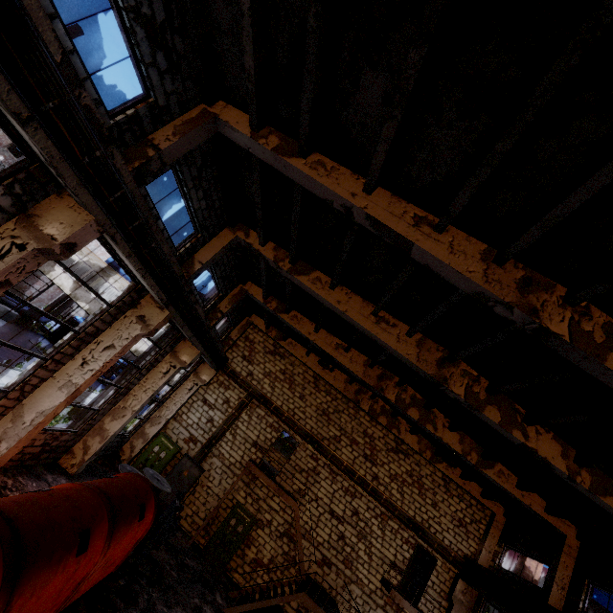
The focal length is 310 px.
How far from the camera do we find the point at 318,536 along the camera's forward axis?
50.3 ft

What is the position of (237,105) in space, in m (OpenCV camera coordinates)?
(-1.65, -4.76, 7.28)

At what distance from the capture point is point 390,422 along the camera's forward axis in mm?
17547

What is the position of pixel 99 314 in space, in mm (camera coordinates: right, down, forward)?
(-5994, 235, 8859)

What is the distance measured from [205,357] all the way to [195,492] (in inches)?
278

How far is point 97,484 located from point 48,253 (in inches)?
237

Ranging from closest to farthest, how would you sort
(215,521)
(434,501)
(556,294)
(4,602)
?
1. (4,602)
2. (556,294)
3. (215,521)
4. (434,501)

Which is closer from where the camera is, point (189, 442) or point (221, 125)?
point (221, 125)

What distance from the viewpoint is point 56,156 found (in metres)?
4.62

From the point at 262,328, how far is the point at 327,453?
809 cm

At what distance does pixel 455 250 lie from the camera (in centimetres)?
621

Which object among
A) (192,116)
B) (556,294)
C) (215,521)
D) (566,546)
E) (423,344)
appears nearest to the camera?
(556,294)

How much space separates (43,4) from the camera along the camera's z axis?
14.0 feet

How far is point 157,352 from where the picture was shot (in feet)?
42.6

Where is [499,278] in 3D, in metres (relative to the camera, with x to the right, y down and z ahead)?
(3.80, -0.56, 6.04)

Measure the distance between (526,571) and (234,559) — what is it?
8440 centimetres

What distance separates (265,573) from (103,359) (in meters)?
13.1

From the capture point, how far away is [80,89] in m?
4.36

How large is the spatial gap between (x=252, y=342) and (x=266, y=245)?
9.29 meters

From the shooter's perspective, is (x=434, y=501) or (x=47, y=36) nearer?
(x=47, y=36)

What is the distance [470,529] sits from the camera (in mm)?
16109

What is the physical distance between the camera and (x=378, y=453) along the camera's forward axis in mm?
17188

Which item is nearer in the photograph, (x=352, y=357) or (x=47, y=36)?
(x=47, y=36)
